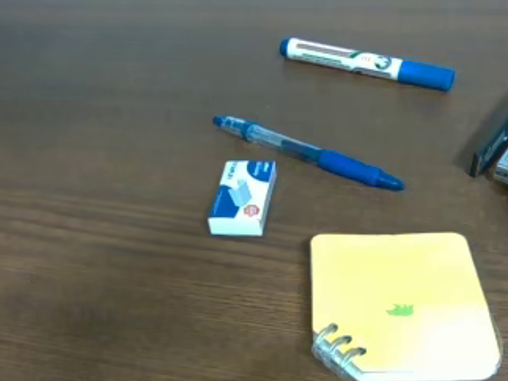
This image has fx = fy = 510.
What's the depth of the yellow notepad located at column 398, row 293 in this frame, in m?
about 0.245 m
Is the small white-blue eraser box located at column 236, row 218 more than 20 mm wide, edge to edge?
yes
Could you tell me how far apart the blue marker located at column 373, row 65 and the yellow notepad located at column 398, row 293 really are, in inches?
about 8.4 in
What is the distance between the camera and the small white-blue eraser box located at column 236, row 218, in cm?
about 28.5 cm
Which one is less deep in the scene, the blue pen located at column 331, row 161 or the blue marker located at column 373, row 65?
the blue pen
